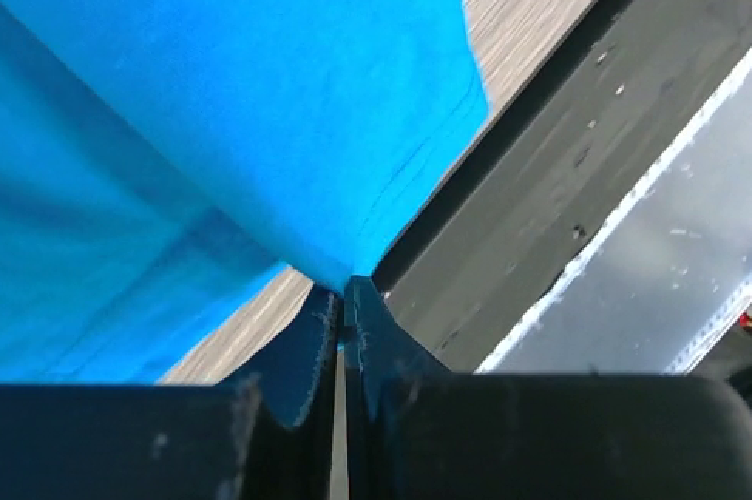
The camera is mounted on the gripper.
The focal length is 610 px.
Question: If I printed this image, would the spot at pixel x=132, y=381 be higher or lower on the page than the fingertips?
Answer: lower

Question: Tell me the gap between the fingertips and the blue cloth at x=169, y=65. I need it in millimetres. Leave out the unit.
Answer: 64

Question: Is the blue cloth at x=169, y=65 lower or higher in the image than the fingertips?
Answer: higher

